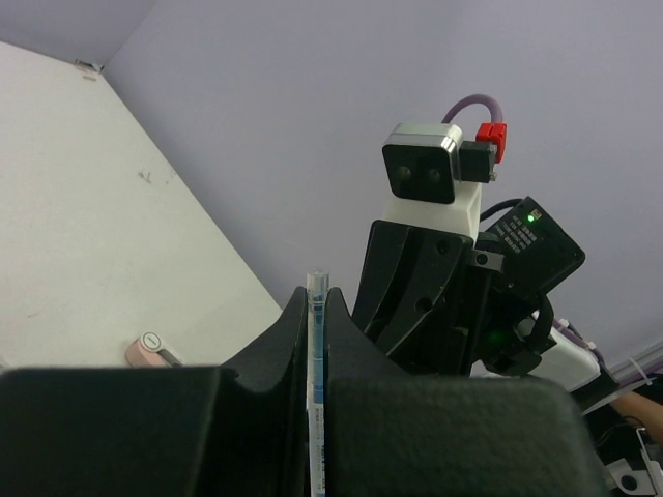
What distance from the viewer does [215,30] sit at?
0.747m

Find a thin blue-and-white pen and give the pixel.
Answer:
(316, 352)

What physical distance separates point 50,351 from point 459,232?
376 mm

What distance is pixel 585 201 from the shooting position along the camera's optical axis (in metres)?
0.652

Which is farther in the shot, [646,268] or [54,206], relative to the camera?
[646,268]

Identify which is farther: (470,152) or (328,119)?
(328,119)

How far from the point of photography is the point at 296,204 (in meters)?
0.763

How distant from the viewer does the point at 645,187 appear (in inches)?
24.72

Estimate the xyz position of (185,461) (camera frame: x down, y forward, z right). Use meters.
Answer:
(0.017, 0.032, -0.012)

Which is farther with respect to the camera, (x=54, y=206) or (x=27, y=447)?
(x=54, y=206)

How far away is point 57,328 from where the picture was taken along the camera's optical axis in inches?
15.26

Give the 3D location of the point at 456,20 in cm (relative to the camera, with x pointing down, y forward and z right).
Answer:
(-37.8, 65.3, 19.3)

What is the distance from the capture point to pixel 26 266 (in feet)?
1.317

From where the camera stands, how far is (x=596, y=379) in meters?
0.465

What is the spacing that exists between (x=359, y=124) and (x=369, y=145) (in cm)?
4.0

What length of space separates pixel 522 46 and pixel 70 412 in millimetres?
762

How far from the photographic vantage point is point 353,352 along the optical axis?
8.8cm

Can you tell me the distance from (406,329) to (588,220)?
0.601 m
